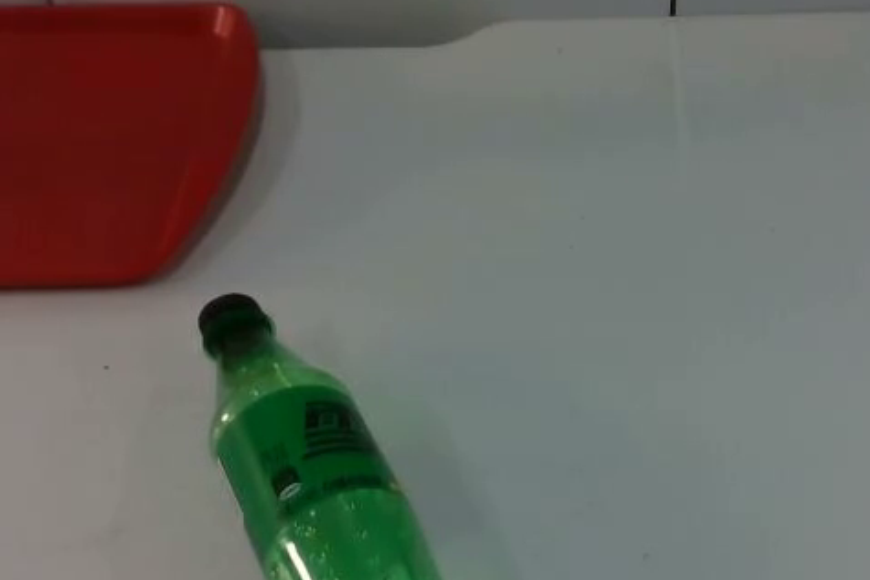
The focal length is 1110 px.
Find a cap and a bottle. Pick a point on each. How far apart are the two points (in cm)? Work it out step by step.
Cap: pixel (229, 317), depth ≈ 49.3 cm
Bottle: pixel (336, 537), depth ≈ 39.9 cm
Offset in the image plane ≈ 11.1 cm
Depth offset = 49.3 − 39.9 = 9.4 cm
Distance = √(offset in the image plane² + depth offset²) = √(11.1² + 9.4²) = 14.5 cm
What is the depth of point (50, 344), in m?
0.543
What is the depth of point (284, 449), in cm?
42.4
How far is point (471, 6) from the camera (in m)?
0.714
